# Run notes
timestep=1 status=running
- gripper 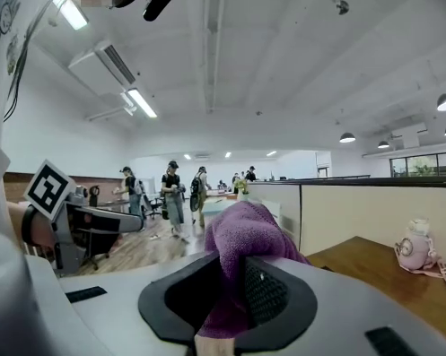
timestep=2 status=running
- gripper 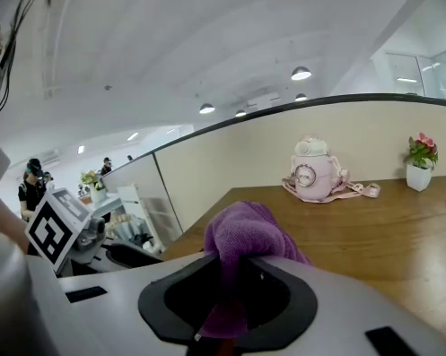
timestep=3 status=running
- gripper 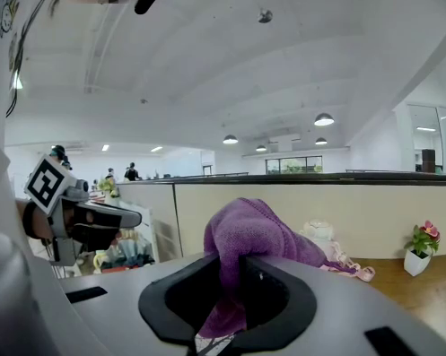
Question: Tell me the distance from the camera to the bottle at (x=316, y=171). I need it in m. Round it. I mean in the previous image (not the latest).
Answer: 0.3

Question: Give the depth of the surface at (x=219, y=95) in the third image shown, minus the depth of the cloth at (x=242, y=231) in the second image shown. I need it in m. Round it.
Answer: 3.6

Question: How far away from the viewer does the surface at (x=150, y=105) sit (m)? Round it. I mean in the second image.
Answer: 3.7

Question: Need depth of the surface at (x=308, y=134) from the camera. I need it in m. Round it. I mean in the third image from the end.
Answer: 4.0

